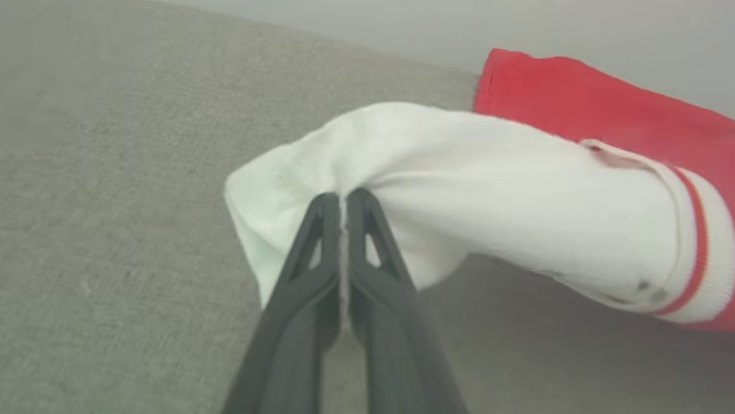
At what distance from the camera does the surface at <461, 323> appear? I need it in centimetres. 20.8 centimetres
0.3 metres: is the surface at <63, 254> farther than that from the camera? No
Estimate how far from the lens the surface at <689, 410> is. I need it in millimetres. 202 millimetres
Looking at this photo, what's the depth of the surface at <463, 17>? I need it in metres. 0.512 metres
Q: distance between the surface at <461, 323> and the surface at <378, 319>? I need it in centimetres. 14.5 centimetres
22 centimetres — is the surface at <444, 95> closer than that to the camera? No
